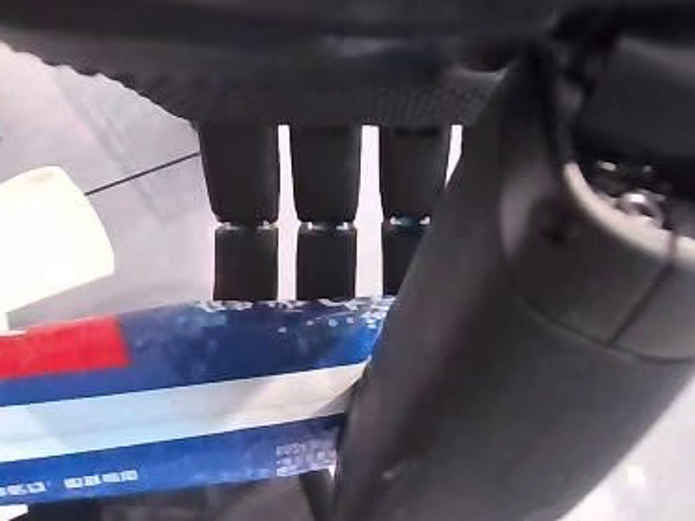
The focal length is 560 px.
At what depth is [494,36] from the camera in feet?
0.188

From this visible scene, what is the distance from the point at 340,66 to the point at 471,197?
2.2 cm

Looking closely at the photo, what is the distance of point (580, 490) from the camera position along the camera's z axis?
69 mm

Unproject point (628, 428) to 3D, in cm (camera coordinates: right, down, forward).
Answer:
(3.3, 2.0, 6.2)

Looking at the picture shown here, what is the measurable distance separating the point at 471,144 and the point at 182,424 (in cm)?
7.3

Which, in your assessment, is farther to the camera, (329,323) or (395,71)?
(329,323)

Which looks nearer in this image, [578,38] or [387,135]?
[578,38]

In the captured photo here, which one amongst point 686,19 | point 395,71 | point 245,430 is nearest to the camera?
point 686,19

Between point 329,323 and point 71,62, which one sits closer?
point 71,62

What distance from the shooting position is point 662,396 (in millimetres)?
59

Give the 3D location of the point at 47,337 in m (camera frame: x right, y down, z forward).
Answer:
(-0.054, 0.014, 0.104)

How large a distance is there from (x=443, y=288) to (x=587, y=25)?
1.21 inches

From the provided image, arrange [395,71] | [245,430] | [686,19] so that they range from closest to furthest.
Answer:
1. [686,19]
2. [395,71]
3. [245,430]

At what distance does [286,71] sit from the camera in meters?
0.066

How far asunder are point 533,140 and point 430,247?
0.019 m

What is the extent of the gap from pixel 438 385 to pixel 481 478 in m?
0.014

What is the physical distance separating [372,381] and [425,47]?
0.153ft

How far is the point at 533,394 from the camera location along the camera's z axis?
0.199ft

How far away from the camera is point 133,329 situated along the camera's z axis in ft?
0.346

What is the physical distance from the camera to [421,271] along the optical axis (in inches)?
2.77

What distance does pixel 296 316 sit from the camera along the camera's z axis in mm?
109

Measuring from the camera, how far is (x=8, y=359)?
3.98 inches

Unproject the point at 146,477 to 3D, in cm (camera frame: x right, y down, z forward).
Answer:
(-3.7, 4.0, 10.3)
